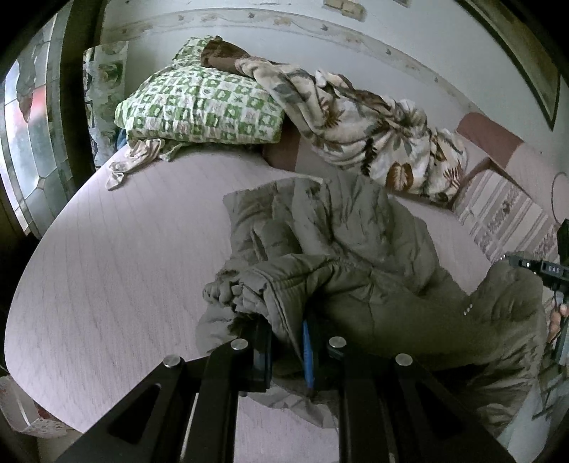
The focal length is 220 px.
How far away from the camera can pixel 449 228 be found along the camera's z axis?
0.676 m

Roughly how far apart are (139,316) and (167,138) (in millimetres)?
527

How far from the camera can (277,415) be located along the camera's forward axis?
0.657 feet

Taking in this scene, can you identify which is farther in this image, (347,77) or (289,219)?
(347,77)

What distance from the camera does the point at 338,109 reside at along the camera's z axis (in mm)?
620

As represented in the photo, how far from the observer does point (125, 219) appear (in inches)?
14.05

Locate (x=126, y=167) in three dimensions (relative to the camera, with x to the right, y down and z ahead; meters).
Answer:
(-0.428, -0.207, 0.457)

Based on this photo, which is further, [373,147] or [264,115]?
[373,147]

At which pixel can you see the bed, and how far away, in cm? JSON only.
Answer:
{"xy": [125, 267], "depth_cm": 28.7}

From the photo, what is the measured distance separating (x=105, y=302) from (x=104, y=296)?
0.45 inches

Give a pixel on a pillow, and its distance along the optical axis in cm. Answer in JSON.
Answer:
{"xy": [203, 107], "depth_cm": 47.0}

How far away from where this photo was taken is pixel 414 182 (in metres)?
0.666

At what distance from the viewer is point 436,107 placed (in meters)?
0.729

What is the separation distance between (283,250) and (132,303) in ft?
0.761

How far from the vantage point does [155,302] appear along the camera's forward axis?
0.264 metres

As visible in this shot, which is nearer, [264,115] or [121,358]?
[121,358]

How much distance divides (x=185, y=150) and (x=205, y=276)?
0.467m

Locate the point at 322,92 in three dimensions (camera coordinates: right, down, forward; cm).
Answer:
(12.8, -50.5, 59.9)

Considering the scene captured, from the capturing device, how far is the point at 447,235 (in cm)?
62.2

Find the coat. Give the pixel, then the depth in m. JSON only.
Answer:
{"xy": [356, 256], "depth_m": 0.313}
